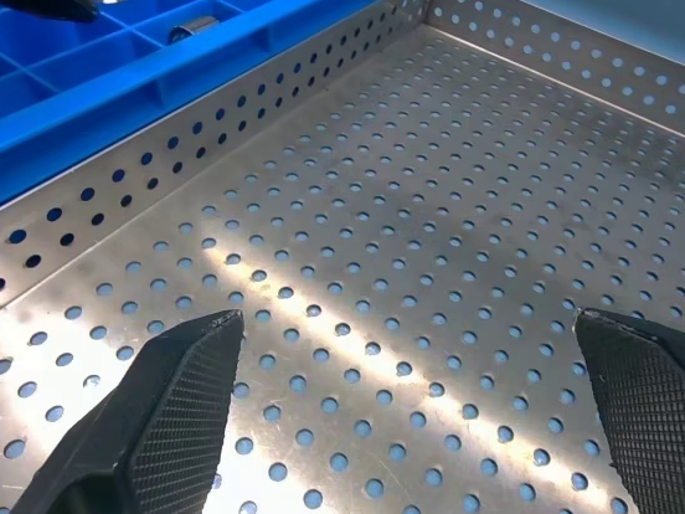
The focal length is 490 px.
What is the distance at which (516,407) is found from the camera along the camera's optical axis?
20.9 centimetres

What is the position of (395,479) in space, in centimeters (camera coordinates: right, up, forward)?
(2.0, -8.5, 18.3)

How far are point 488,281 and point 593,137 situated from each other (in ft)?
0.58

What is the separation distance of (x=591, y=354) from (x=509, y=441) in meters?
0.12

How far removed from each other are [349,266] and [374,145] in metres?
0.10

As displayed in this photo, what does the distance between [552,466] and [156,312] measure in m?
0.18

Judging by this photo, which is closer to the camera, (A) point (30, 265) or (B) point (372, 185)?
(A) point (30, 265)

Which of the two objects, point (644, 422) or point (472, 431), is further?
point (472, 431)

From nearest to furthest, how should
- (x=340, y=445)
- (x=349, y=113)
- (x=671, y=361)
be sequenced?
(x=671, y=361) < (x=340, y=445) < (x=349, y=113)

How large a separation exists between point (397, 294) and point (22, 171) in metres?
0.17

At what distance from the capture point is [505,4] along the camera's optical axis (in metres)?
0.39

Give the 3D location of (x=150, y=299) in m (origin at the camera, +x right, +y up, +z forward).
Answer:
(-0.088, -0.019, 0.224)

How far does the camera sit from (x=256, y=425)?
19.1 cm

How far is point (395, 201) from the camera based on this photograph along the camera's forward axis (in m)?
0.28

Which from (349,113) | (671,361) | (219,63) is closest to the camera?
(671,361)

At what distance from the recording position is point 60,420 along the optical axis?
0.18 m

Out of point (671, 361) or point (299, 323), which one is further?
point (299, 323)

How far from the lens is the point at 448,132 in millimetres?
336

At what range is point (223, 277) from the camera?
237 millimetres

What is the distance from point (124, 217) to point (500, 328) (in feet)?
0.64

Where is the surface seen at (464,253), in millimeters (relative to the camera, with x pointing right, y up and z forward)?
(67, 2, 266)

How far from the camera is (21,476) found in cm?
17.1

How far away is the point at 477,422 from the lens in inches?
7.93
